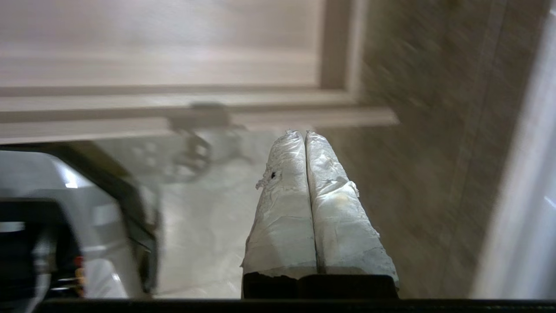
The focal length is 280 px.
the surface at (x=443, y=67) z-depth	0.411 m
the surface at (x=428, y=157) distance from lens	0.454 m
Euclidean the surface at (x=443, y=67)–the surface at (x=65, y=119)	0.510 m
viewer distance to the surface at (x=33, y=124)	0.313 m
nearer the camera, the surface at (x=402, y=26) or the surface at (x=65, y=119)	the surface at (x=65, y=119)
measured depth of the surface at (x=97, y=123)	0.325 m
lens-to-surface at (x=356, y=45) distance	0.439 m
